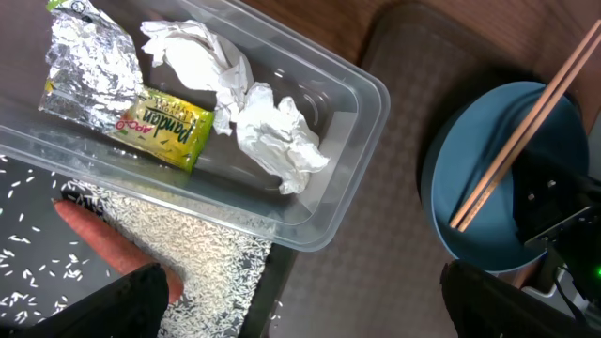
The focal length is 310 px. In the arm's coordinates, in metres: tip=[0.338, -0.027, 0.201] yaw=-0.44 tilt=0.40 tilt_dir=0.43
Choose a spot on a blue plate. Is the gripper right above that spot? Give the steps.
Blue plate: at (468, 142)
Going straight down, the gripper lands at: (245, 172)
Gap right in the image ~ 0.248 m
Gap up in the image ~ 0.027 m
Image right, in the arm's axes = (cos(yaw), sin(yaw)) = (cos(-0.44), sin(-0.44)) = (0.905, -0.426)
Image up, in the arm's axes = (-sin(yaw), cos(yaw)) = (0.426, 0.905)
Move = gap right * image right + gap up * image up = 0.248 * (0.905, -0.426) + 0.027 * (0.426, 0.905) = (0.236, -0.081) m
Target = tip + move = (0.338, -0.027) + (0.236, -0.081) = (0.574, -0.108) m
Distance to move = sqrt(0.236**2 + (-0.081)**2) = 0.250 m
Lined up (within 0.02 m)? 0.250 >= 0.02, so no
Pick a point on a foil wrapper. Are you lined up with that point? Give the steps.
Foil wrapper: at (95, 87)
Going straight down, the gripper lands at: (245, 172)
Gap right in the image ~ -0.118 m
Gap up in the image ~ 0.074 m
Image right, in the arm's axes = (cos(yaw), sin(yaw)) = (cos(-0.44), sin(-0.44)) = (0.905, -0.426)
Image up, in the arm's axes = (-sin(yaw), cos(yaw)) = (0.426, 0.905)
Move = gap right * image right + gap up * image up = -0.118 * (0.905, -0.426) + 0.074 * (0.426, 0.905) = (-0.075, 0.117) m
Target = tip + move = (0.338, -0.027) + (-0.075, 0.117) = (0.263, 0.090) m
Distance to move = sqrt((-0.075)**2 + 0.117**2) = 0.139 m
Lined up (within 0.02 m)? 0.139 >= 0.02, so no
